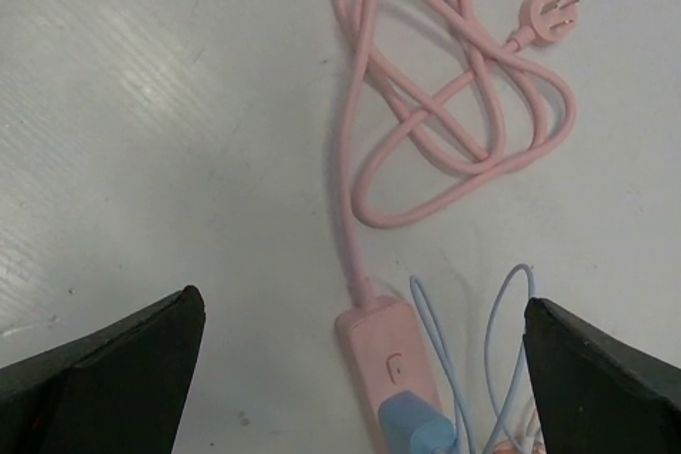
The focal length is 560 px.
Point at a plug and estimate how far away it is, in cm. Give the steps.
Position in the image: (550, 9)
Edge pixels: (519, 10), (572, 28)
Apparent span = sqrt((572 - 519)^2 + (28 - 10)^2) = 56 px
Physical span: about 3.9 cm
Distance from the camera = focal length * physical span / apparent span = 560 * 3.9 / 56 = 39.0 cm
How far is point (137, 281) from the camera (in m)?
0.29
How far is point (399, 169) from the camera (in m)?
0.35
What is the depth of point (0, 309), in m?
0.27
